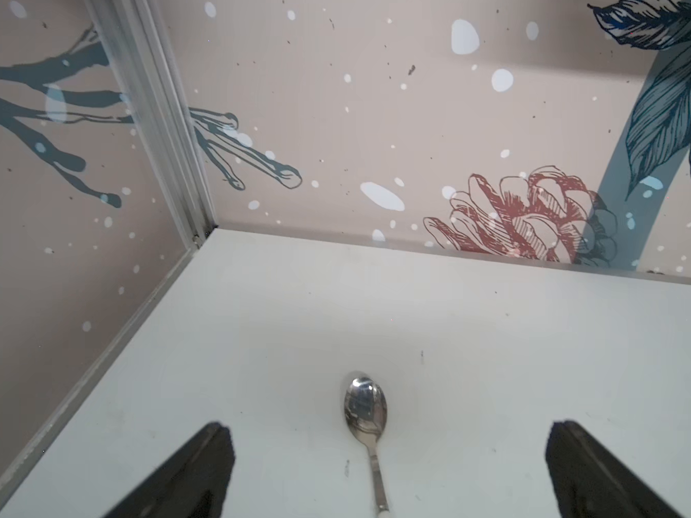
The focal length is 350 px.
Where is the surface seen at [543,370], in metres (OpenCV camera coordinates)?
(0.202, 0.106, 0.334)

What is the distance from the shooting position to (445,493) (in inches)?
10.70

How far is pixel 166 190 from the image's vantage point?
49.3 centimetres

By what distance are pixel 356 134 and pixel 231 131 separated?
0.166 meters

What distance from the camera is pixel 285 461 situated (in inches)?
11.76

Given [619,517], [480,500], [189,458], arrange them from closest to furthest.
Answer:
[619,517], [189,458], [480,500]

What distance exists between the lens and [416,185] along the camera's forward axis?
0.455 metres

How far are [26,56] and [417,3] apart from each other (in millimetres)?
353

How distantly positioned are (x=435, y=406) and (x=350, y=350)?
3.85 inches

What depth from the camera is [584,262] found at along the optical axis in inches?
18.08

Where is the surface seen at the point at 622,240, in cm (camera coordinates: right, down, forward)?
(38.4, -2.3, 43.1)

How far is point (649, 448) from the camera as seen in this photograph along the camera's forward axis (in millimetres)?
277

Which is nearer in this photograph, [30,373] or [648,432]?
[648,432]

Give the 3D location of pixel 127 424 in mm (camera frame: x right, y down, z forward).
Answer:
(-182, 131, 331)

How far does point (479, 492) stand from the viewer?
0.883 ft

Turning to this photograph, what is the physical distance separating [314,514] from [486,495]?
131 millimetres

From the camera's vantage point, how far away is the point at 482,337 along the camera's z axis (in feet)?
1.202

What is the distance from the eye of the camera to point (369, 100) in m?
0.406

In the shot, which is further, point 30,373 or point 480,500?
point 30,373

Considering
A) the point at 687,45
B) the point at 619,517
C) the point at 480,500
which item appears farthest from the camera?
the point at 687,45

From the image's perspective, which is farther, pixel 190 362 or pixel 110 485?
pixel 190 362

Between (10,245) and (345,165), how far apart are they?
32.8cm

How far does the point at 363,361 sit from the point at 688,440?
0.300 metres
